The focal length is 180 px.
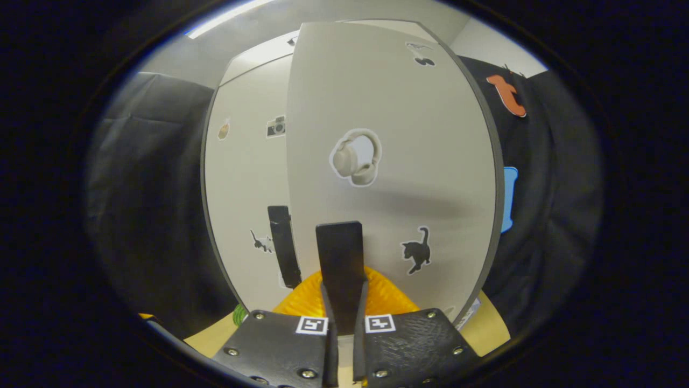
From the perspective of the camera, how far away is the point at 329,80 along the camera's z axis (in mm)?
153

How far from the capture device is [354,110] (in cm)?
15.4

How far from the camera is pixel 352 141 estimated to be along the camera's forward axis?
15.9 centimetres

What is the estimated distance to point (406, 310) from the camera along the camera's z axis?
76mm

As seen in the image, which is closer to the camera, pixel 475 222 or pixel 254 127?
pixel 475 222

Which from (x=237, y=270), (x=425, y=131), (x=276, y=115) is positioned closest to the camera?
(x=425, y=131)

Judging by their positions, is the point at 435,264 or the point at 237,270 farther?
the point at 237,270

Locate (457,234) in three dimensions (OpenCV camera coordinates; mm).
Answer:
(117, 43, 150)

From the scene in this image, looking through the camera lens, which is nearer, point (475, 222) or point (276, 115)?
point (475, 222)

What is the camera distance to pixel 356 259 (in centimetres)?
11.8

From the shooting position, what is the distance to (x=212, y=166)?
9.02 inches

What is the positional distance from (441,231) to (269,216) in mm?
207

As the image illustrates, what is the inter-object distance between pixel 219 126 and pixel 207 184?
0.393ft

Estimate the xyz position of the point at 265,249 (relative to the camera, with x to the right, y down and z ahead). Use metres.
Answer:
(-0.118, 0.084, 0.222)

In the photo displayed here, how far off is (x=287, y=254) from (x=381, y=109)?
22.6 cm

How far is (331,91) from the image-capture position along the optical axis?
15.5 centimetres

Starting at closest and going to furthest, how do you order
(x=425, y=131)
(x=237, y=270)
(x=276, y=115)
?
(x=425, y=131)
(x=276, y=115)
(x=237, y=270)

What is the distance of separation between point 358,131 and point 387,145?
1.29 inches

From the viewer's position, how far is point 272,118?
191mm

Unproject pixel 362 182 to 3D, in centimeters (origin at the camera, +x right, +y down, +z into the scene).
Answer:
(1.6, -1.7, 16.2)

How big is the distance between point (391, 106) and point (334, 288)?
190 millimetres

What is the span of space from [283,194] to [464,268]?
9.57 inches

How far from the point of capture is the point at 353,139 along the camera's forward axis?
0.520 feet
